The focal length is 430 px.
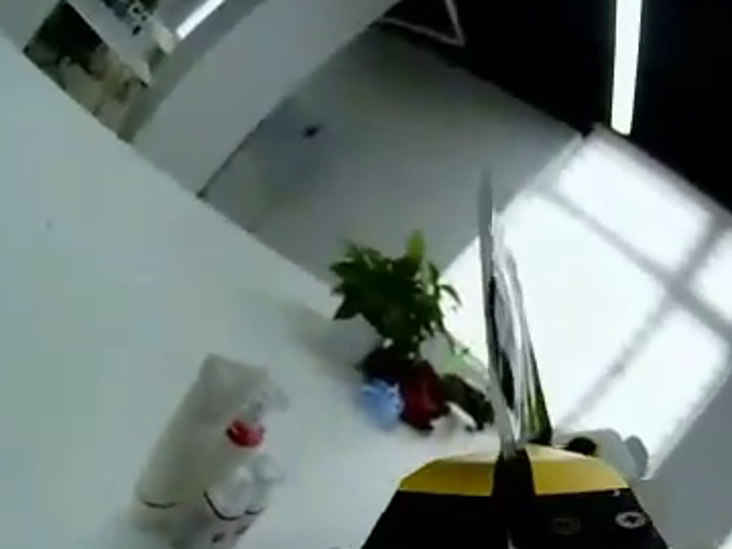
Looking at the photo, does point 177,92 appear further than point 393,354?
Yes

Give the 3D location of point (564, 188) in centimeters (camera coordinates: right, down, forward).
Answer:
(121.2, -54.6, 243.2)

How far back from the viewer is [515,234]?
246.4cm

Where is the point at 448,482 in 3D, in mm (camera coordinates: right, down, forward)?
(16, 48, 90)

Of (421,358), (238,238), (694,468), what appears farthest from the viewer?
(694,468)

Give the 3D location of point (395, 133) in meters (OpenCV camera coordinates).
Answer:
(0.182, -1.026, 3.042)

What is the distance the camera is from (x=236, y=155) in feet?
11.65

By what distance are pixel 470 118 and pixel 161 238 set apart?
256.0cm

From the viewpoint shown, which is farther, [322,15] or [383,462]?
[322,15]

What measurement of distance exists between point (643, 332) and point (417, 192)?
5.478 ft

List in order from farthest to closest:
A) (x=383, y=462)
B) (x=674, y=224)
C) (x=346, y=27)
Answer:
(x=346, y=27) → (x=674, y=224) → (x=383, y=462)

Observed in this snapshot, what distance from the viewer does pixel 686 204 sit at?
2.07 meters

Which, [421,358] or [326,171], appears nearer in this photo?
[421,358]

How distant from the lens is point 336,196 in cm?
304.9

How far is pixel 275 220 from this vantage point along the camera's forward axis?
3207mm

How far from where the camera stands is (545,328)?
2228 mm

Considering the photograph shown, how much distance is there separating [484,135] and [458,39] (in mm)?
991

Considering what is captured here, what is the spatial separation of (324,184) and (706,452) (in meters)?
3.03

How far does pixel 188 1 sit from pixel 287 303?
5210mm

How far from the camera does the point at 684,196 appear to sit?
2.09 metres

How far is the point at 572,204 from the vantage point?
7.806 feet

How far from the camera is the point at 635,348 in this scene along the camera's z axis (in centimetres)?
197.4

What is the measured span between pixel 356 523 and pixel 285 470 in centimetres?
11.7
